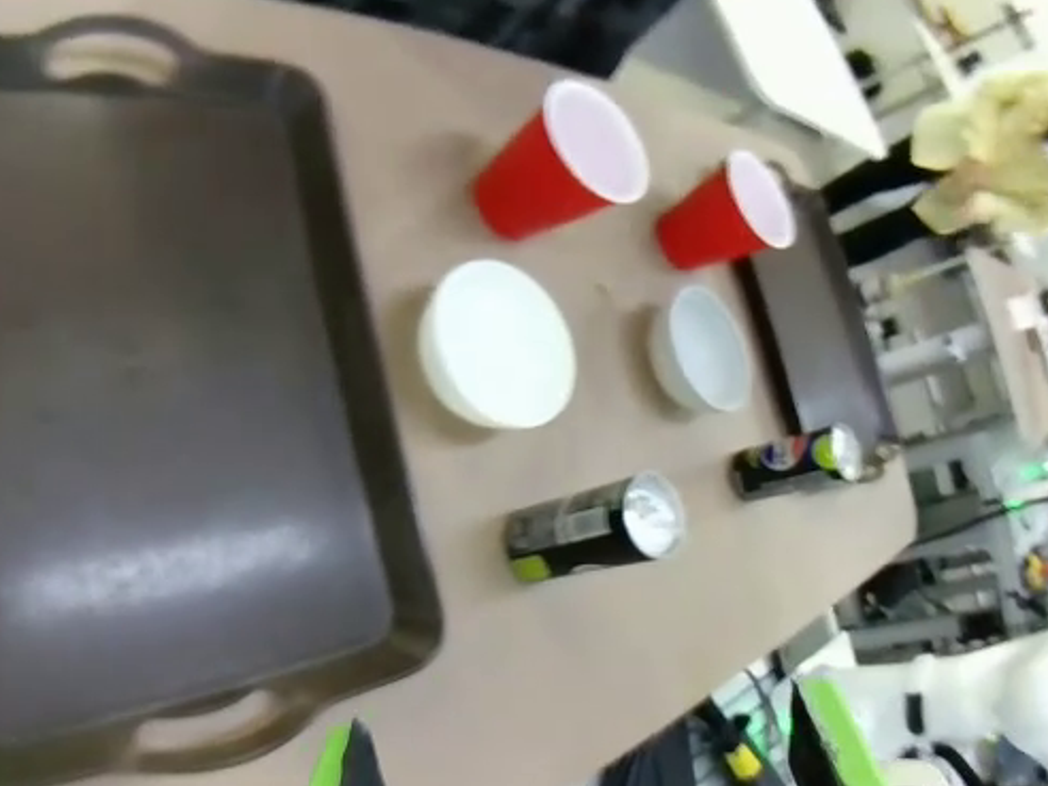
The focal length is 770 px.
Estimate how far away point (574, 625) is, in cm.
53.6
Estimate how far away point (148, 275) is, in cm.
38.4
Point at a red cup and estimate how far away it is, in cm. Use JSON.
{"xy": [574, 160], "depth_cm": 47.5}
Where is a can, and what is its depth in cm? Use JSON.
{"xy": [620, 522], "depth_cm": 43.1}
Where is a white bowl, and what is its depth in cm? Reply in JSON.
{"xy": [697, 346], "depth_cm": 66.2}
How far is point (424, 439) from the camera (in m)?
0.490
